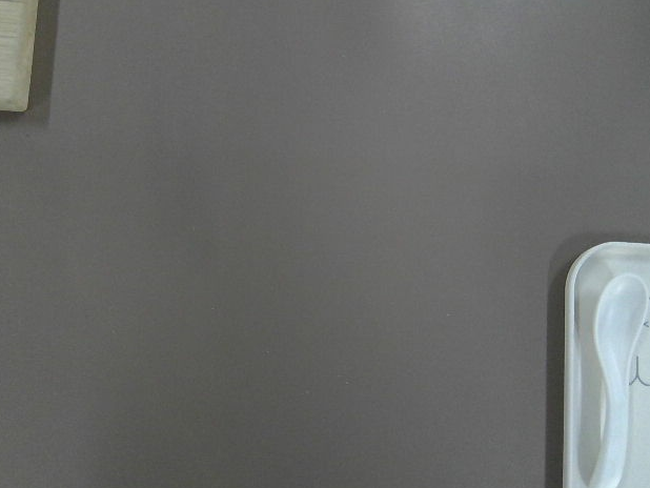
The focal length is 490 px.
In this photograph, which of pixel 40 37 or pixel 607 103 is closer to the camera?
pixel 40 37

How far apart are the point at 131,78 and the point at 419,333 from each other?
250 mm

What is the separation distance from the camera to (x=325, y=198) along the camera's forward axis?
1.061 ft

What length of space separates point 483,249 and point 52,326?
0.923 ft

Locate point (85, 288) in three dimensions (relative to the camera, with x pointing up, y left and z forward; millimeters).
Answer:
(-28, 148, 304)

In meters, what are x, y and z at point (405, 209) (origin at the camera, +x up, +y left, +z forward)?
(0.023, -0.054, 0.329)

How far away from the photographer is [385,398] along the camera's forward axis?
1.046 feet

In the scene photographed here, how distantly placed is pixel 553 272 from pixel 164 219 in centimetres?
26.4

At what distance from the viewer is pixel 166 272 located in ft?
1.016

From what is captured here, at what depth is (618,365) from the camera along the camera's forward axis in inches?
12.69

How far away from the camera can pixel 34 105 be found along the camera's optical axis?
1.009 ft

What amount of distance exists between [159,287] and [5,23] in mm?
185

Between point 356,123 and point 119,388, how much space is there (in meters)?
0.227

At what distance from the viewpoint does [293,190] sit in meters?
0.322

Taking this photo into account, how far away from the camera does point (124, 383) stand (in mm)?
303

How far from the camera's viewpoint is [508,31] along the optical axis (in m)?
0.345

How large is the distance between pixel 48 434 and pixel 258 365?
0.131 meters

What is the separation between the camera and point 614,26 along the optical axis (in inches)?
13.97

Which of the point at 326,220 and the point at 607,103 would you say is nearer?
the point at 326,220

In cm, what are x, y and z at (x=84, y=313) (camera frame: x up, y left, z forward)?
(-4.3, 14.8, 30.3)
